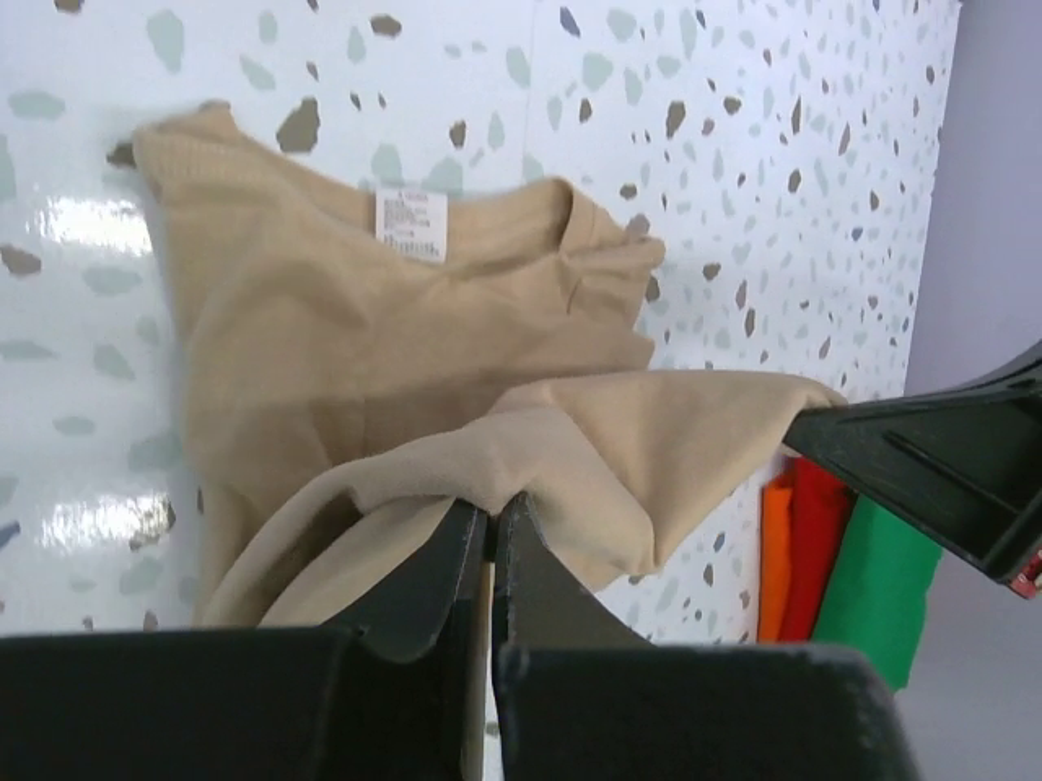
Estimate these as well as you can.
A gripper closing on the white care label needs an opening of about three centimetres.
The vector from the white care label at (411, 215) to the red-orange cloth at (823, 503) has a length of thirty-eight centimetres.
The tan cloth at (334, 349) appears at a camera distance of twenty-six centimetres.
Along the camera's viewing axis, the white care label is twenty-eight centimetres out.
